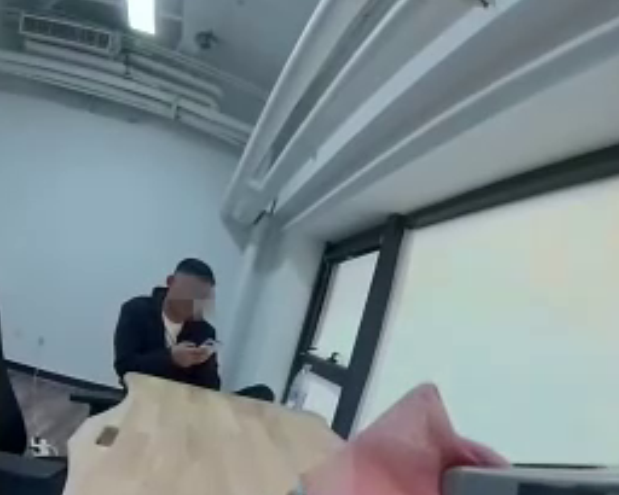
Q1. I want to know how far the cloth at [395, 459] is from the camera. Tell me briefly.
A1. The cloth at [395, 459] sits about 0.19 m away.

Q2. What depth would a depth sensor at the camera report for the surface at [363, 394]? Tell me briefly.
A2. It's roughly 1.67 m from the lens.

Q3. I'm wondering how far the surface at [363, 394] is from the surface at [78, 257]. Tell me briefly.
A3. ~2.92 m

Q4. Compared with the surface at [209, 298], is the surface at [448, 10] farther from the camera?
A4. no

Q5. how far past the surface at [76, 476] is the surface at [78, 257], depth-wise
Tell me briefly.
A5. Estimated 2.69 m.

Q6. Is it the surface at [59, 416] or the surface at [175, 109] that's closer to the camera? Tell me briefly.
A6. The surface at [59, 416].

